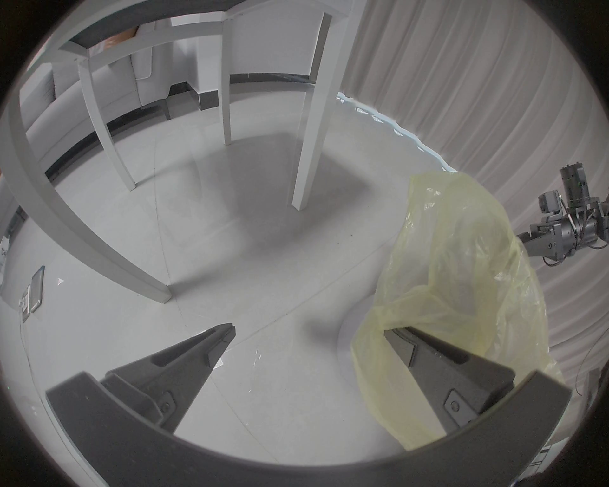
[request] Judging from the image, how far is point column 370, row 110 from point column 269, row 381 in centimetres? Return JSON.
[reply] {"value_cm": 172.9}
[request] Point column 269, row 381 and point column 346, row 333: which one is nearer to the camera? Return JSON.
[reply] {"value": "point column 269, row 381"}
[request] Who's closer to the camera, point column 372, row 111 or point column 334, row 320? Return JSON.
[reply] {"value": "point column 334, row 320"}
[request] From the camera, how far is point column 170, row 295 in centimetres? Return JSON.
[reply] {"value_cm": 22.7}
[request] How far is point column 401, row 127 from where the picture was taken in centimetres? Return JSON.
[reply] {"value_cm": 97.8}
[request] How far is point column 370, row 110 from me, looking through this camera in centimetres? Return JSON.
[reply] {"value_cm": 109.8}
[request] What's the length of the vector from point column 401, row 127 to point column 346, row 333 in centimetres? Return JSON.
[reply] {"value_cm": 142.9}
